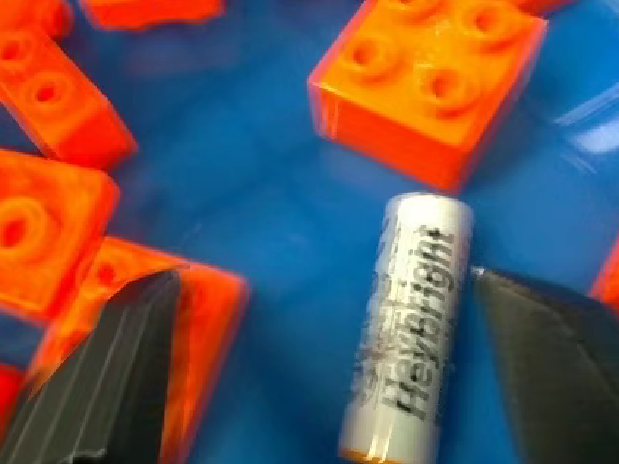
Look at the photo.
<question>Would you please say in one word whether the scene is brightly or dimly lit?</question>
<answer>Brightly</answer>
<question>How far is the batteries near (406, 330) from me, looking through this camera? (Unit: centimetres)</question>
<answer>approx. 10.0 cm</answer>
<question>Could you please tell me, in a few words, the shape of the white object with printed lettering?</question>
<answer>A long, thin cylinder</answer>
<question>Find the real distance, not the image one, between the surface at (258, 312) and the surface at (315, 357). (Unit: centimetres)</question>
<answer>approx. 1.4 cm</answer>
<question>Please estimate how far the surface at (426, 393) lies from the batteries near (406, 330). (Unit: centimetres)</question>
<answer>approx. 1.1 cm</answer>
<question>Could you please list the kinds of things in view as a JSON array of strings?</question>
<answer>["orange toy bricks", "white battery", "blue surface", "dark gripper fingers"]</answer>
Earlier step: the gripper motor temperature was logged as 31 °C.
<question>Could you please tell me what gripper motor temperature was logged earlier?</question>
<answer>The gripper motor temperature was logged as 31 °C.</answer>
